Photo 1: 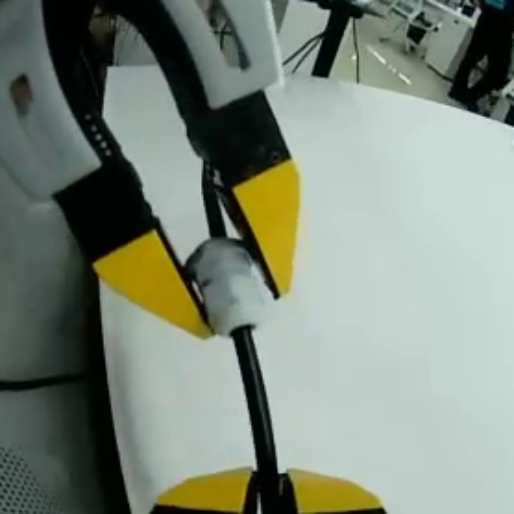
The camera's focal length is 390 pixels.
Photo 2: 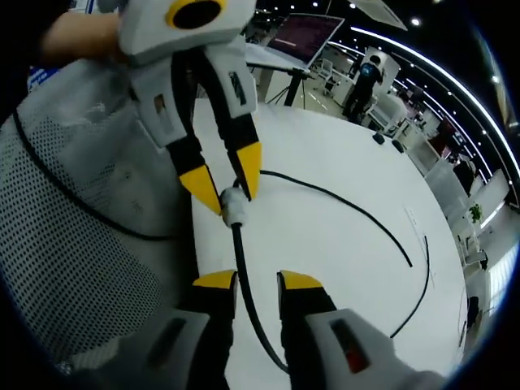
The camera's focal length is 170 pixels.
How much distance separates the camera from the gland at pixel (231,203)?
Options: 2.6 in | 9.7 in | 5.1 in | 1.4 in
5.1 in
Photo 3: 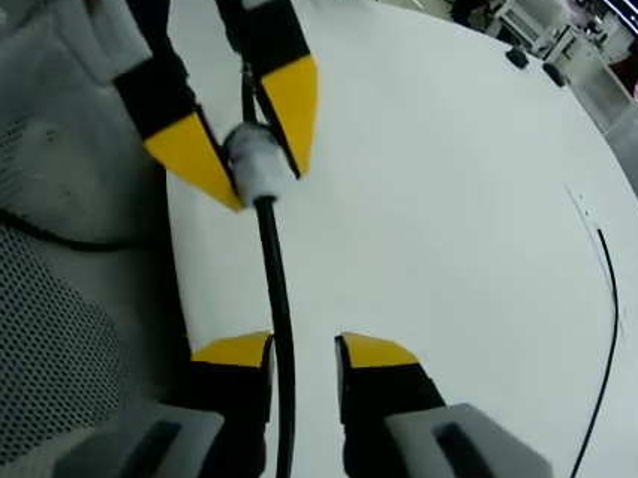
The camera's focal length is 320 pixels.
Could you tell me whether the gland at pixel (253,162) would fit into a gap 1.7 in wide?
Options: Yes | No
Yes
